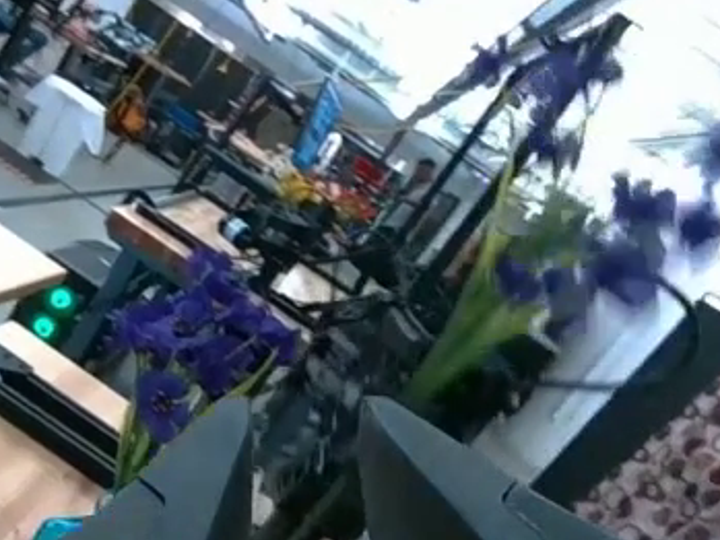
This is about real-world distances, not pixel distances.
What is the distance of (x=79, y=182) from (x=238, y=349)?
478.2 cm

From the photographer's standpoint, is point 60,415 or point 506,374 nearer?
point 506,374

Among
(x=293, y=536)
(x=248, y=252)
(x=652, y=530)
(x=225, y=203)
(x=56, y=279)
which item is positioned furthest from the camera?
(x=652, y=530)

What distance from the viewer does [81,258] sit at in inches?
84.43

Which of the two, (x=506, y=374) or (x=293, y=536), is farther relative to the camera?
(x=293, y=536)

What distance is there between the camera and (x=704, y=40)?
165.74 inches

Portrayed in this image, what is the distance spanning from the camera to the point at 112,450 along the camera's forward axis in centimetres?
63.7

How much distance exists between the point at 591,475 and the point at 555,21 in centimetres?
228.8

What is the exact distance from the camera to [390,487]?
88mm

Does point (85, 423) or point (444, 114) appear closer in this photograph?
point (85, 423)

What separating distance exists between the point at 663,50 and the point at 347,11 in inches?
81.01

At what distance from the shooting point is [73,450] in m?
0.606

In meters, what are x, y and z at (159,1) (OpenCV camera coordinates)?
(-1.523, -2.045, 5.023)

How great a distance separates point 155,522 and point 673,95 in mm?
4962

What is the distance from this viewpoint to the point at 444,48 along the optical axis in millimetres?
5021

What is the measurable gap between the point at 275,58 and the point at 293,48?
0.156 meters

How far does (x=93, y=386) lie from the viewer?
2.479 ft

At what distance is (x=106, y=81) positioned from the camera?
505.6cm

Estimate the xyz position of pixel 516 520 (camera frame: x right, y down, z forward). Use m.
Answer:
(0.015, 0.025, 0.068)

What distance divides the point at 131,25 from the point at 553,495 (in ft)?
14.398

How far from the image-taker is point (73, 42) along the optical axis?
16.413ft

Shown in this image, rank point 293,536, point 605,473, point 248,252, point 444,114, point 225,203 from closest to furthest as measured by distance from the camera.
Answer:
point 293,536
point 248,252
point 225,203
point 605,473
point 444,114

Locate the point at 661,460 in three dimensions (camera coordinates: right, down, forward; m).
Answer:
(1.429, 0.925, 3.410)
